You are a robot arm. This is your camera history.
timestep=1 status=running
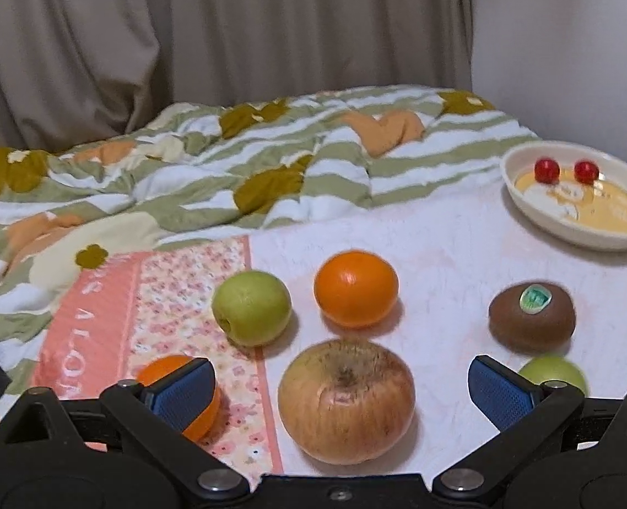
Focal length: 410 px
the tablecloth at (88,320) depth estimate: 317 mm
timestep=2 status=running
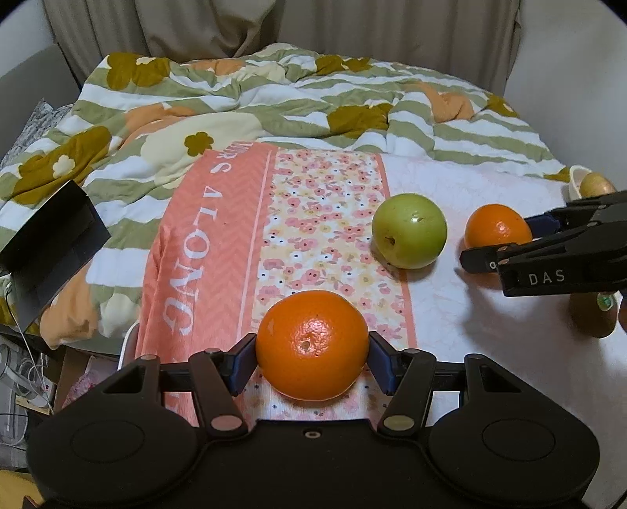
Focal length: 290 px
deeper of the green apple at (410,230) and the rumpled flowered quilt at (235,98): The rumpled flowered quilt
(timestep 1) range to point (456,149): 898 mm
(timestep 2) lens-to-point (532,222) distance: 184 mm
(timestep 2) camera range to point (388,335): 184 mm
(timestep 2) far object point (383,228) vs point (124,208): Point (124,208)
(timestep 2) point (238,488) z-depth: 42 mm
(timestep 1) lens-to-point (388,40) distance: 1387 mm
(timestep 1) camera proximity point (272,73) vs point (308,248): Point (308,248)
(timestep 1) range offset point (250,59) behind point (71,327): 1016 mm
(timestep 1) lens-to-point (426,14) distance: 1305 mm
